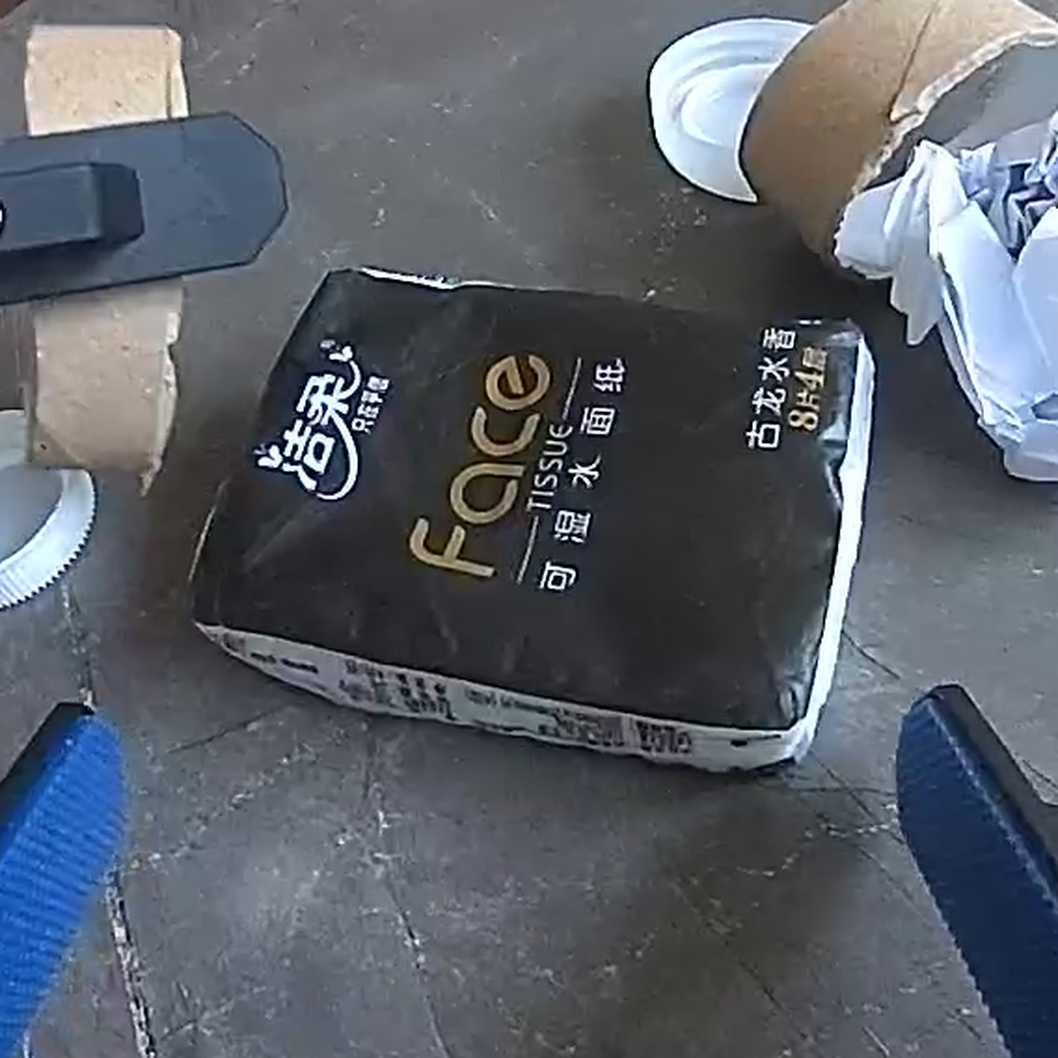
Does the white lid lie closer to the camera than the black tissue pack, or farther from it?
farther

Picture-wise, does getting the black tissue pack to the white lid require moving it down or up?
up

If the white lid stays put, which way does the black tissue pack go to reach it, right or left?
right

With the gripper fingers opening to 0.09 meters, is the black tissue pack too wide to fit between them? Write 1 for yes and 0 for no.
0

